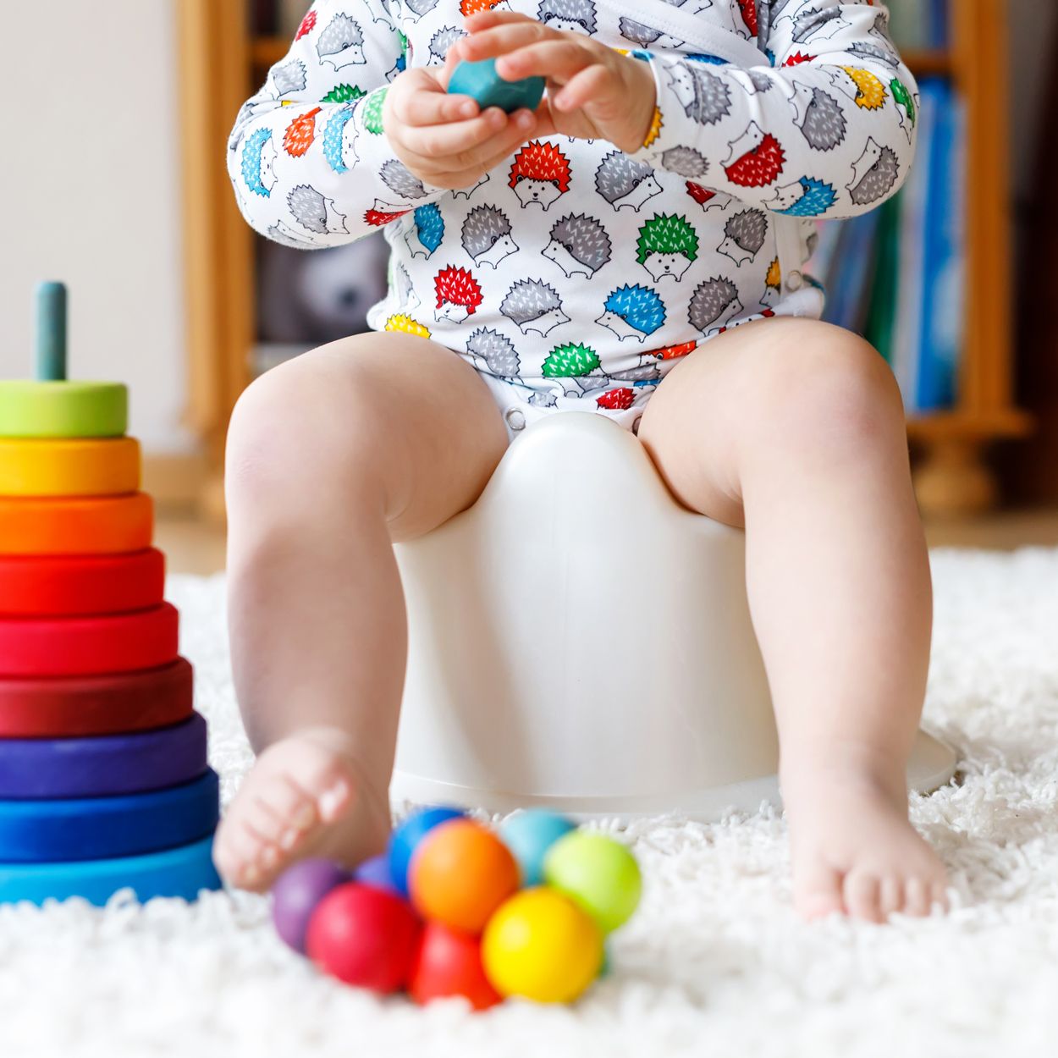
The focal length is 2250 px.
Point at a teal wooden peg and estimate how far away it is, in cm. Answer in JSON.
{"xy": [51, 333], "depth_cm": 80.4}
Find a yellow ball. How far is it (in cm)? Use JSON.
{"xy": [541, 947], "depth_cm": 69.7}
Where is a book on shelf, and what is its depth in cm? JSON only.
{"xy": [910, 261], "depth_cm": 221.5}
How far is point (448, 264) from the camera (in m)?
1.08
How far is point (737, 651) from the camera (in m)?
0.99
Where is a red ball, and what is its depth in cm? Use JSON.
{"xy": [364, 938], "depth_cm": 71.1}
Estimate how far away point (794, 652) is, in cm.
86.4
